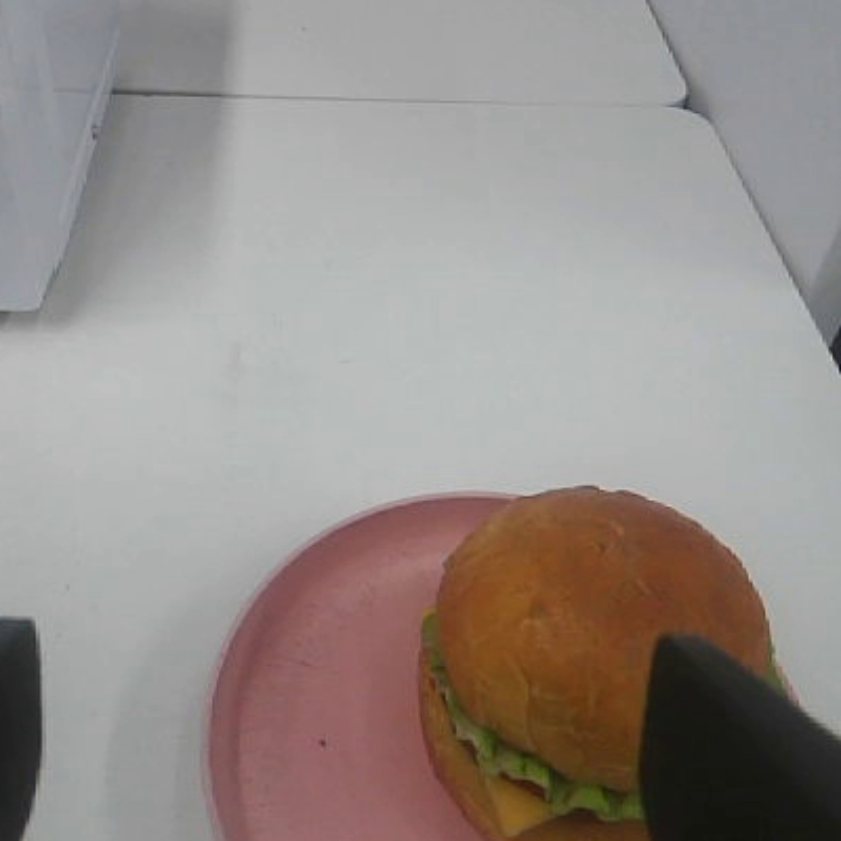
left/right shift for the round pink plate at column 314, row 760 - 1.1 centimetres left
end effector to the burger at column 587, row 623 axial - 16.0 centimetres
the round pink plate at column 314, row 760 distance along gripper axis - 20.3 centimetres
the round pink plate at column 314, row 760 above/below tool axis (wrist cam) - 16.9 centimetres down
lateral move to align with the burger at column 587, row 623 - 7.0 centimetres right
